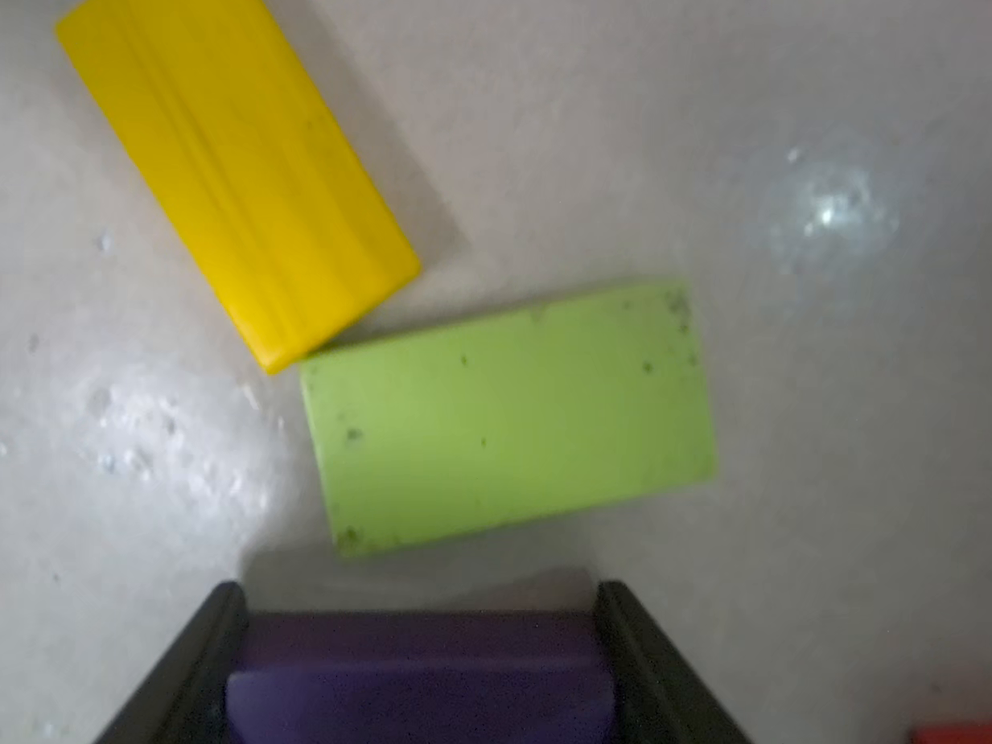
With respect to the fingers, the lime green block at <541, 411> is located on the right.
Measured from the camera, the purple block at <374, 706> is 3 inches away.
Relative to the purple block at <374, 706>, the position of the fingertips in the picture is higher.
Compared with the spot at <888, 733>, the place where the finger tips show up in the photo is higher.
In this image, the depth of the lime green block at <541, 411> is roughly 3 inches.
